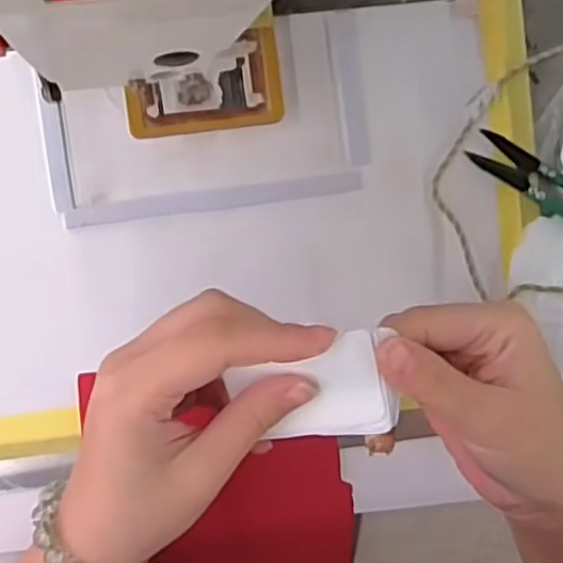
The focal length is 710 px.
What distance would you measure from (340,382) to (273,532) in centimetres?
15.1

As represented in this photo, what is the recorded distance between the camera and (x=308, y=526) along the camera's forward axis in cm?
39.0

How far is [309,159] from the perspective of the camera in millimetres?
401

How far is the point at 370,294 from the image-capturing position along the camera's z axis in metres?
0.404

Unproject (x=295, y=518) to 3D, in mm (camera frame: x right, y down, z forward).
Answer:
(7, 132, 386)

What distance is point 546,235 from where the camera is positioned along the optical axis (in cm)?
40.9

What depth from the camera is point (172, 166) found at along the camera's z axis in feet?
1.283

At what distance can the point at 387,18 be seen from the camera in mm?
407

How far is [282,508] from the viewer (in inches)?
15.06

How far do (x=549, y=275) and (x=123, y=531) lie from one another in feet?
0.891

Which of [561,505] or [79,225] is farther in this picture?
[79,225]

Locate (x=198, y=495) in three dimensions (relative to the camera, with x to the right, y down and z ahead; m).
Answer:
(-0.032, 0.081, 0.262)

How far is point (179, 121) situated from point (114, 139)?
0.131ft

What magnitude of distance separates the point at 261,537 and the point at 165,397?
175 mm

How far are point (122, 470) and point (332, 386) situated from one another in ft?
0.281

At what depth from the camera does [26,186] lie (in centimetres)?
37.7

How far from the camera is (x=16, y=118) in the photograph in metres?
0.372

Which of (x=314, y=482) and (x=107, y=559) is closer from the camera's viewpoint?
(x=107, y=559)

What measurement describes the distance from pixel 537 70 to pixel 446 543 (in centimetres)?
27.6

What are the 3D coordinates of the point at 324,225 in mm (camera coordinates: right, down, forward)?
(23, -30, 403)
